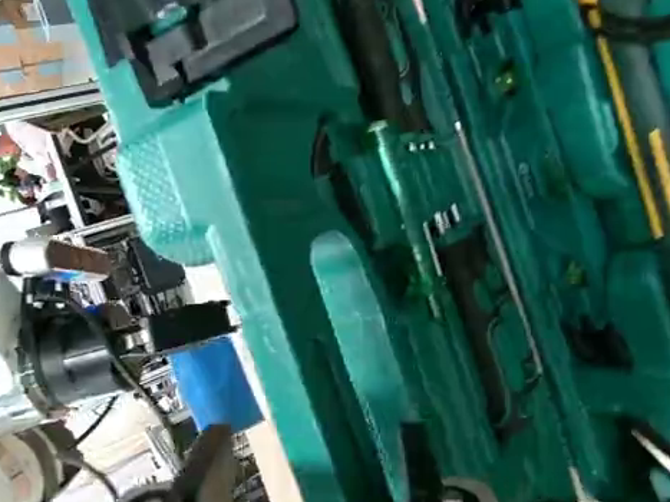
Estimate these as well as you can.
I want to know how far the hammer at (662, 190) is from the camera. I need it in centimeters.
The hammer at (662, 190) sits about 25 cm away.
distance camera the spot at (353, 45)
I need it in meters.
It's about 0.20 m away.
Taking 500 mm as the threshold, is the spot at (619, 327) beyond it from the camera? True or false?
False.
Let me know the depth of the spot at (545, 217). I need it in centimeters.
Roughly 32 cm.
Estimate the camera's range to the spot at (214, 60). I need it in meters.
0.12 m, roughly.
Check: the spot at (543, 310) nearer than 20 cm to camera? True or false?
False.
